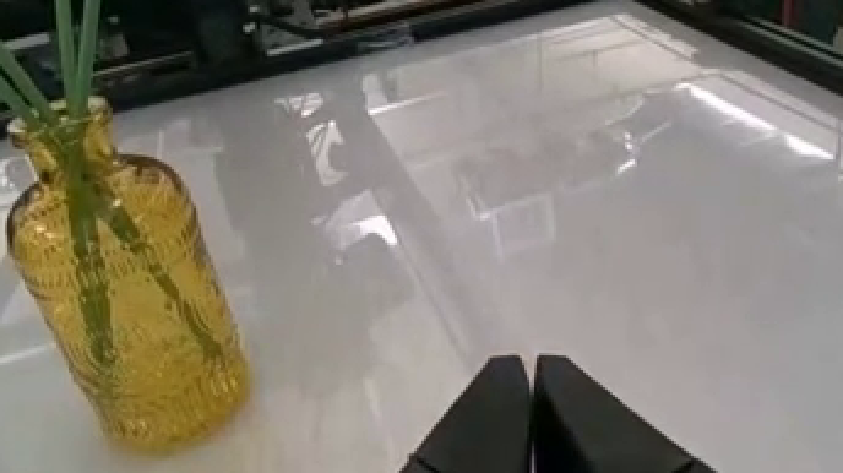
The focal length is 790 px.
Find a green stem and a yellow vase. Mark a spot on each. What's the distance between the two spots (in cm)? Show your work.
Green stem: pixel (89, 18), depth ≈ 26.0 cm
Yellow vase: pixel (121, 278), depth ≈ 27.9 cm
Difference across the image ≈ 8.6 cm
Depth difference = 27.9 - 26.0 = 1.9 cm
Straight-line distance = √(difference across the image² + depth difference²) = √(8.6² + 1.9²) = 8.8 cm
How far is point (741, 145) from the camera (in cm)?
44.2
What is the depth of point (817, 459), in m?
0.241
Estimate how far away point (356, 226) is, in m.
0.432
